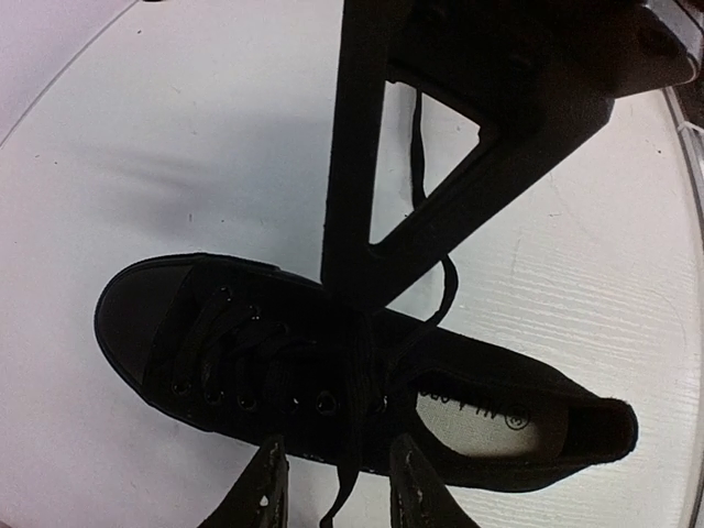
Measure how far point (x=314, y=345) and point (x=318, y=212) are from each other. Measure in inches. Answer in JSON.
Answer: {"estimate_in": 4.1}
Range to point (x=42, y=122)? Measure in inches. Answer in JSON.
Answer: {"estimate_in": 12.1}
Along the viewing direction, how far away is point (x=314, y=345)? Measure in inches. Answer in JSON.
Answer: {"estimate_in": 5.6}
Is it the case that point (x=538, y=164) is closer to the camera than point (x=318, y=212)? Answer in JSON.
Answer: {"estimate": true}
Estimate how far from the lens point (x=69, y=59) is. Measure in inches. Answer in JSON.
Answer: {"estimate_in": 14.4}
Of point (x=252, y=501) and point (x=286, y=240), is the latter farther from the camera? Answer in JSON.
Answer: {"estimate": true}
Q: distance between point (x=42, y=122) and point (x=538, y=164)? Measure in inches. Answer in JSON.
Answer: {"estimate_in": 18.3}
